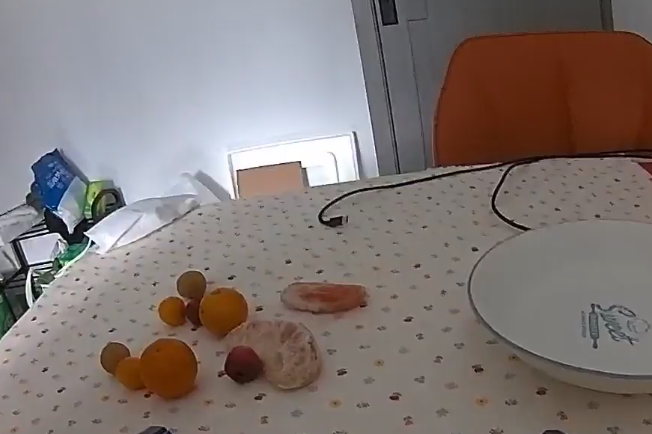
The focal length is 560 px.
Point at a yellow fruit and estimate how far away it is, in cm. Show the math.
Position in the image: (168, 364)
Edge pixels: (168, 338), (168, 399)
Size in the image = 399 - 338 = 61 px
Actual size ≈ 4.2 cm
Depth = focal length · actual size / size in the image = 560 · 4.2 / 61 = 38.6 cm
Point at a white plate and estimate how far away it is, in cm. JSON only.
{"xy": [612, 306], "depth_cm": 37.9}
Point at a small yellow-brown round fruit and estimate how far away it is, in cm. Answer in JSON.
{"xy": [113, 353], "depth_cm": 41.1}
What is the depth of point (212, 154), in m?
1.976
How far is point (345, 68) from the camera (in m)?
1.807
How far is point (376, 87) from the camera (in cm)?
182.0
